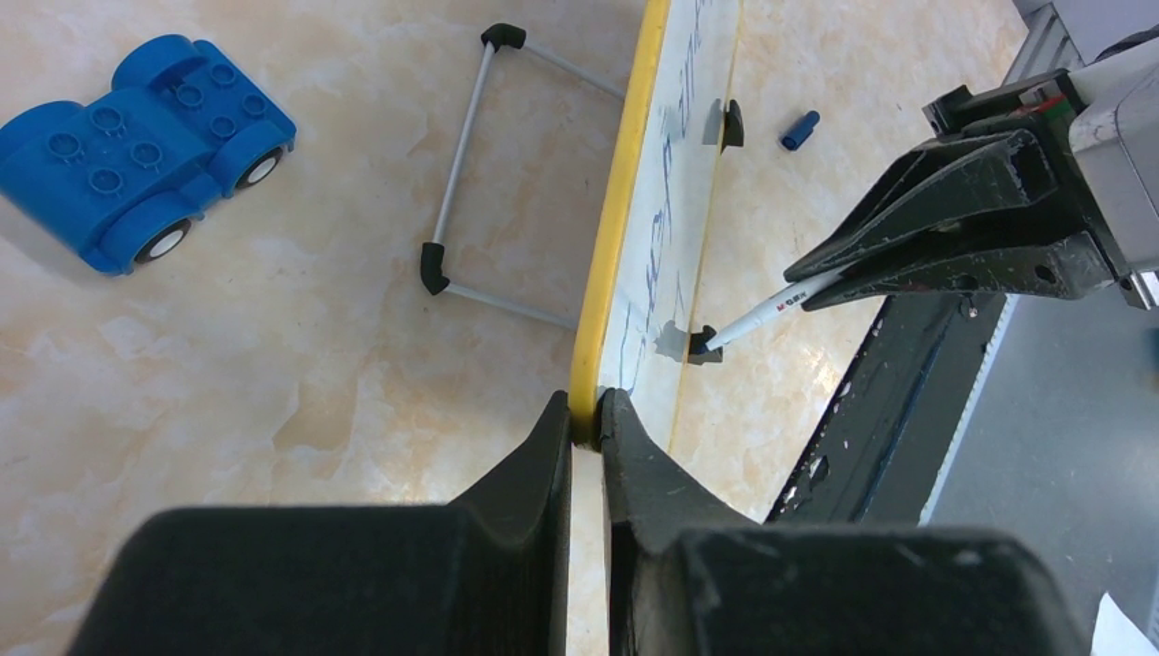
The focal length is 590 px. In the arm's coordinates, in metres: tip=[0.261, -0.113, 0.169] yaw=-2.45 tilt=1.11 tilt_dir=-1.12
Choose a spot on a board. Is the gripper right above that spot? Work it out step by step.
Board: at (641, 181)
Where the gripper would land: (447, 421)
Offset right in the image ~ 0.004 m
Offset up in the image ~ 0.054 m
Image right, in the arm's axes = (cos(yaw), sin(yaw)) = (cos(-2.45), sin(-2.45)) = (-0.770, -0.638)
Image up, in the arm's axes = (-sin(yaw), cos(yaw)) = (0.638, -0.770)
Move = offset right * image right + offset up * image up = 0.004 * (-0.770, -0.638) + 0.054 * (0.638, -0.770) = (0.031, -0.044) m
Target = tip + move = (0.261, -0.113) + (0.031, -0.044) = (0.292, -0.157) m
Length of the move = sqrt(0.031**2 + (-0.044)**2) = 0.054 m
Lined up (within 0.02 m)? 0.054 >= 0.02, so no
